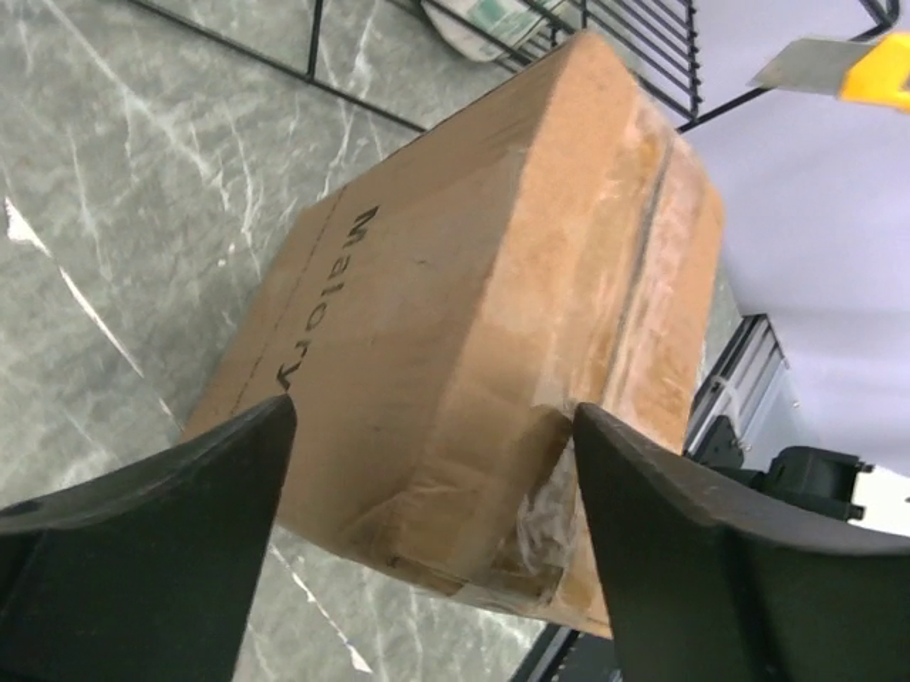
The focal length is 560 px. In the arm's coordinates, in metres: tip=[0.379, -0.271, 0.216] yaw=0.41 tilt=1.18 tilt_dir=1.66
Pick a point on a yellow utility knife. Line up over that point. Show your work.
Yellow utility knife: pixel (855, 71)
Spot straight below the gripper: (431, 410)
Gap right in the picture ≈ 0.122 m
Gap up in the picture ≈ 0.118 m
Picture right, in the arm's axes = (cos(yaw), sin(yaw)) = (cos(0.41), sin(0.41)) = (0.917, 0.399)
Picture up, in the arm's axes = (-sin(yaw), cos(yaw)) = (-0.399, 0.917)
Move = gap right · picture right + gap up · picture up = 0.122 · (0.917, 0.399) + 0.118 · (-0.399, 0.917) = (0.065, 0.157) m
Goal = tip + move = (0.379, -0.271) + (0.065, 0.157) = (0.444, -0.114) m
Length of the move = √(0.065² + 0.157²) = 0.170 m
Lined up before the move (within 0.02 m)? 0.170 ≥ 0.02, so no
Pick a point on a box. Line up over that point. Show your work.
Box: pixel (514, 273)
Spot straight below the gripper: (431, 410)
Gap right in the picture ≈ 0.007 m
Gap up in the picture ≈ 0.034 m
Picture right, in the arm's axes = (cos(yaw), sin(yaw)) = (cos(0.41), sin(0.41)) = (0.917, 0.399)
Picture up, in the arm's axes = (-sin(yaw), cos(yaw)) = (-0.399, 0.917)
Move = gap right · picture right + gap up · picture up = 0.007 · (0.917, 0.399) + 0.034 · (-0.399, 0.917) = (-0.007, 0.034) m
Goal = tip + move = (0.379, -0.271) + (-0.007, 0.034) = (0.372, -0.237) m
Length of the move = √((-0.007)² + 0.034²) = 0.035 m
Lined up before the move (within 0.02 m)? 0.035 ≥ 0.02, so no
